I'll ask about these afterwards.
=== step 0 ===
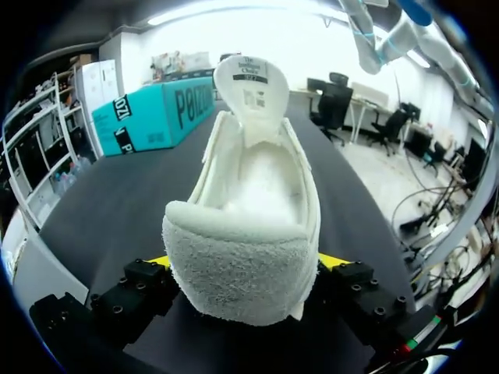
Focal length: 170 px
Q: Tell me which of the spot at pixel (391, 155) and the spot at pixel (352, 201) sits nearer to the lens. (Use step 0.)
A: Should be the spot at pixel (352, 201).
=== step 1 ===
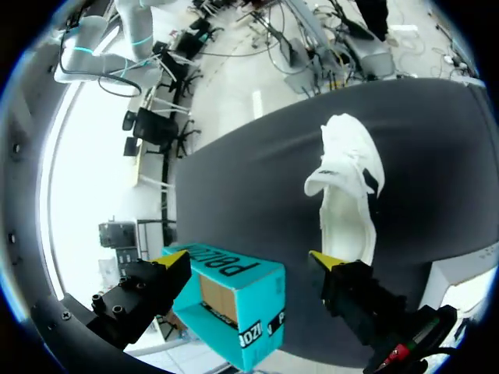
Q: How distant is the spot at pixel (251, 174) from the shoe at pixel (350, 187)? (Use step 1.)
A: I get 31.7cm.
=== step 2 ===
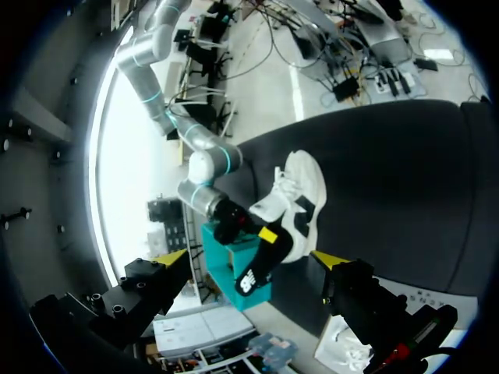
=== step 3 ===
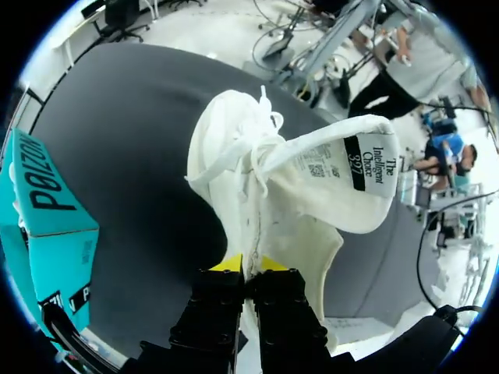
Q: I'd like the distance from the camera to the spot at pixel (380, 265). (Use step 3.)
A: Maybe 29.1cm.
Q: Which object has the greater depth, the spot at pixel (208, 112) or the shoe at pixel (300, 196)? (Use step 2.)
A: My answer is the spot at pixel (208, 112).
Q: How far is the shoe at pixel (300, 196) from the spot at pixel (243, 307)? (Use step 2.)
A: Straight line: 48.8cm.
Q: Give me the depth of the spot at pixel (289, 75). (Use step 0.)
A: It's roughly 231.1cm from the lens.
